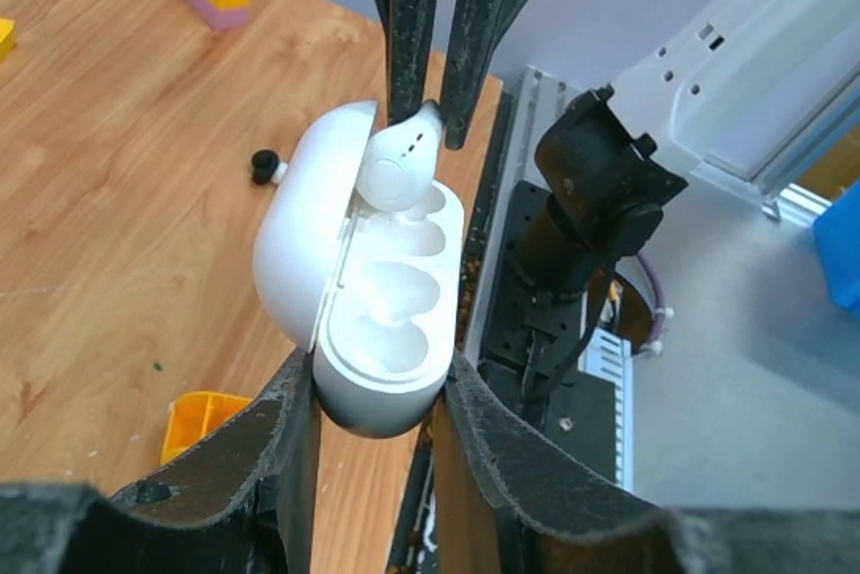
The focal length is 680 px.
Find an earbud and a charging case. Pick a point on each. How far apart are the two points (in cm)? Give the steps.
Earbud: at (395, 176), depth: about 13.1 cm
Charging case: at (352, 263), depth: about 12.4 cm
Offset across the image: about 1.8 cm
Depth offset = 13.1 - 12.4 = 0.7 cm
Straight-line distance = sqrt(offset across the image^2 + depth offset^2) = sqrt(1.8^2 + 0.7^2) = 1.9 cm
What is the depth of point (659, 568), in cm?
3.8
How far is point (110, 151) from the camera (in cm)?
46.4
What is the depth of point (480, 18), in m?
0.12
